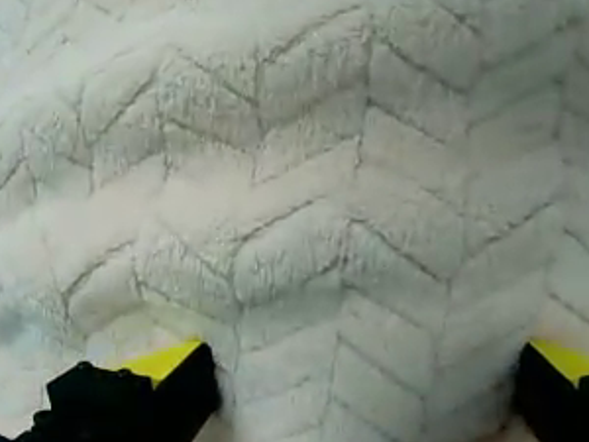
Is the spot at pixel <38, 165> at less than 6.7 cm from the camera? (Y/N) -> N
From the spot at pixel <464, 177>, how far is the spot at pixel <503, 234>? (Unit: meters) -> 0.017 m
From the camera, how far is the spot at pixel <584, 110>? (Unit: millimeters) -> 84 mm
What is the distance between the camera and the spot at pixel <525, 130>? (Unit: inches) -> 3.5 in
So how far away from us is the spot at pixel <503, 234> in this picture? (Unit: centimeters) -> 8.9 cm
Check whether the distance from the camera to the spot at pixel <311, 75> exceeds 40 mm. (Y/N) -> Y
